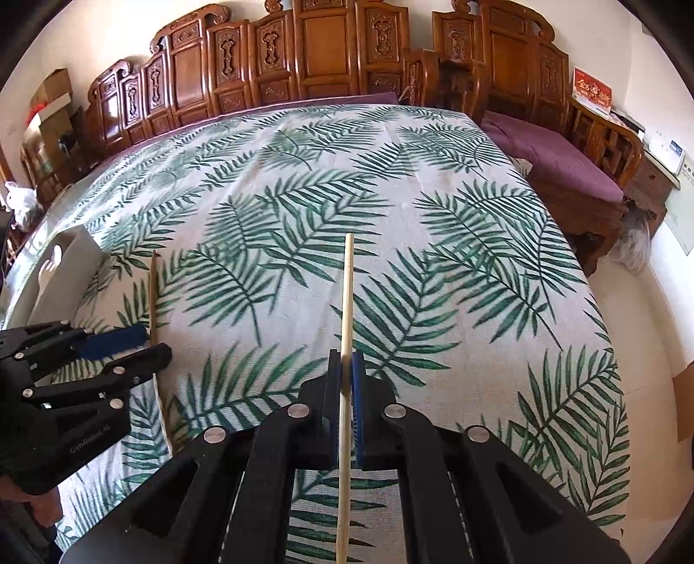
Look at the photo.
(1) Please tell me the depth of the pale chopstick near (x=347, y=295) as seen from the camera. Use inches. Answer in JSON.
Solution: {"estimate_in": 5.8}
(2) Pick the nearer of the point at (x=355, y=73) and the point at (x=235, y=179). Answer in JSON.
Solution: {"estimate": "point at (x=235, y=179)"}
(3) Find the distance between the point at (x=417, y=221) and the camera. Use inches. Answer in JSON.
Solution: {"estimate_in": 8.6}
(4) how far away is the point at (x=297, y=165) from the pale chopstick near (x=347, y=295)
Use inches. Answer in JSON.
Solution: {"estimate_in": 8.5}
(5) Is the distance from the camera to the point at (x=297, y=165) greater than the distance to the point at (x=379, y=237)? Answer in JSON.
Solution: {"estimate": true}
